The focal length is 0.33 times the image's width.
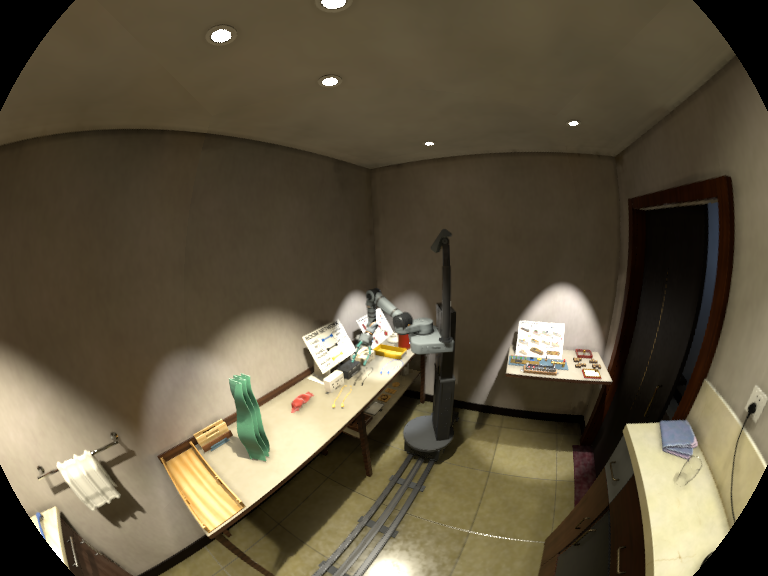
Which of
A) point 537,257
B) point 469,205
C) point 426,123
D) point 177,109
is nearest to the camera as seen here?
point 177,109

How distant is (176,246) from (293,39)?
3.461 feet

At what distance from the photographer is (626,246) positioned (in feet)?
4.309

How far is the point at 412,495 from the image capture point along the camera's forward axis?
1.451 meters

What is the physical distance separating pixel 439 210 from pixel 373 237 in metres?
0.741

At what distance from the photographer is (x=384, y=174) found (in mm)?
2364

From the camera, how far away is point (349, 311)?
229.3cm

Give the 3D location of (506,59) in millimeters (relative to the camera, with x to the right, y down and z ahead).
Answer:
(456, -850, 595)

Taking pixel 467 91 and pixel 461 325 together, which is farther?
pixel 461 325

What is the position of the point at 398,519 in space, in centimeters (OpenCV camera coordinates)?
(10.0, 160.1, 124.5)

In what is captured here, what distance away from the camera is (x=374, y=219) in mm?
2534

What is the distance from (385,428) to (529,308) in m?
1.789

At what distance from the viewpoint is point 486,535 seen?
1025mm

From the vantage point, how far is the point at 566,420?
1.899 meters

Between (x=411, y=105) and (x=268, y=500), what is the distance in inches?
111.41

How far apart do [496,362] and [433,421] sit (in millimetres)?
829

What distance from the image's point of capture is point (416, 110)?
1.131 meters

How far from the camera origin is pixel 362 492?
1533 mm

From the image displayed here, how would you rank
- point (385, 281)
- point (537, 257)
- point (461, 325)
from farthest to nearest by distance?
point (385, 281) > point (461, 325) > point (537, 257)

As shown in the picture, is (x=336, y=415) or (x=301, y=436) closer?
(x=301, y=436)

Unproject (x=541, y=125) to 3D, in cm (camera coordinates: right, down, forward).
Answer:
(96.7, -99.8, 112.9)

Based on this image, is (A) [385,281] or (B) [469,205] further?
(A) [385,281]

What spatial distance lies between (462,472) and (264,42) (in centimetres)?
277.6
